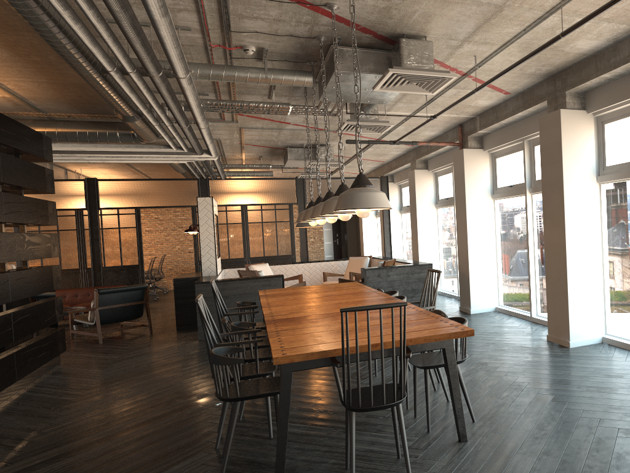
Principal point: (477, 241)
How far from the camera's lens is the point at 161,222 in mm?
14738

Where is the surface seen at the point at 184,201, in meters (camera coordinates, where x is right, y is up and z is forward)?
(-6.20, 0.84, 10.81)

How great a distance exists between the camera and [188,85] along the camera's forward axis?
168 inches

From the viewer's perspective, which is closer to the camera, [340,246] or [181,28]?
[181,28]

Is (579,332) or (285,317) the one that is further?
(579,332)

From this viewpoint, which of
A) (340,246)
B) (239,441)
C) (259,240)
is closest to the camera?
(239,441)

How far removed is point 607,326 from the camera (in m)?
6.00

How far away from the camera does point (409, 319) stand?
11.7 ft

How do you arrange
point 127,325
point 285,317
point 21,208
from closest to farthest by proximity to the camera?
point 285,317 < point 21,208 < point 127,325

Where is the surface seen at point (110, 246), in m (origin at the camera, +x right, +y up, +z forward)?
(-8.00, -0.10, 11.16)

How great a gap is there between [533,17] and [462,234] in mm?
4649

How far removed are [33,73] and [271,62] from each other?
89.9 inches

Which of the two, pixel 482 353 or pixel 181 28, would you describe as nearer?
pixel 181 28

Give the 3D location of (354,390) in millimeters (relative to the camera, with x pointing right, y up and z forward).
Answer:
(-748, -903, 3117)

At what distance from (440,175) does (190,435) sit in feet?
25.3

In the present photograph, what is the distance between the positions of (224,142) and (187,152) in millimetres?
1379

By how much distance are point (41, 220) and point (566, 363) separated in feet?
19.8

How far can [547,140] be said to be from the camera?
234 inches

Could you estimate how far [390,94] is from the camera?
17.9 feet

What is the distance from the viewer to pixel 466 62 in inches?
207

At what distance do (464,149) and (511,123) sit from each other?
111 centimetres

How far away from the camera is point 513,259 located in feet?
26.3

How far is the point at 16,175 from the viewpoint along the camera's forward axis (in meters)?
5.23
